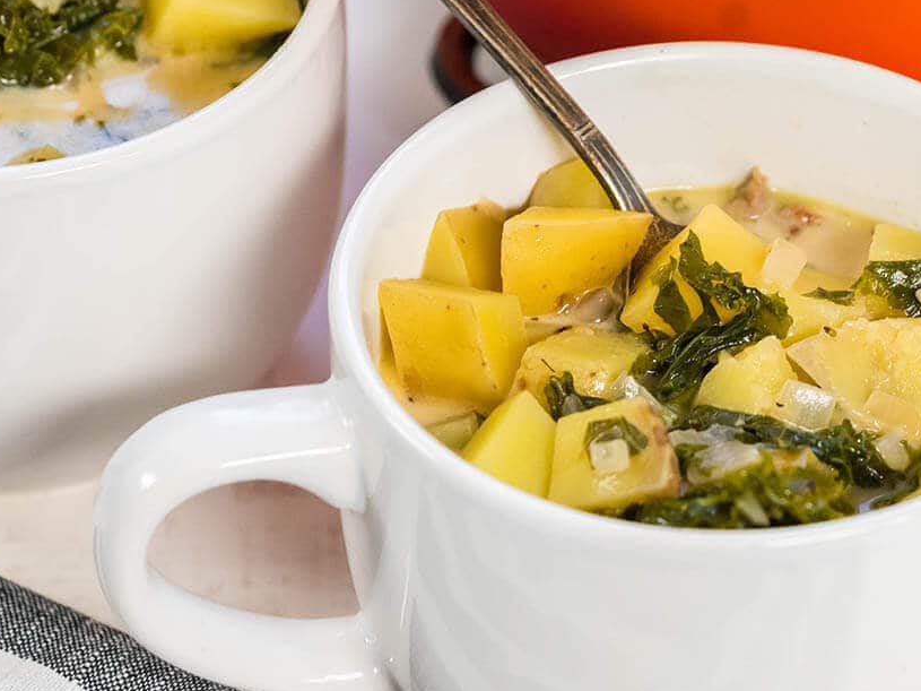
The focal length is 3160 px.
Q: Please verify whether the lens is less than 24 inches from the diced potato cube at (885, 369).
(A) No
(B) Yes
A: (B) Yes
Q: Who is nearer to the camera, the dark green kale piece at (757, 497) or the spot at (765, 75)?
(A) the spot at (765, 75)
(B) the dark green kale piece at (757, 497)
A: (B) the dark green kale piece at (757, 497)
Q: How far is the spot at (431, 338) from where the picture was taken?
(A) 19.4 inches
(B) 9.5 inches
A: (A) 19.4 inches
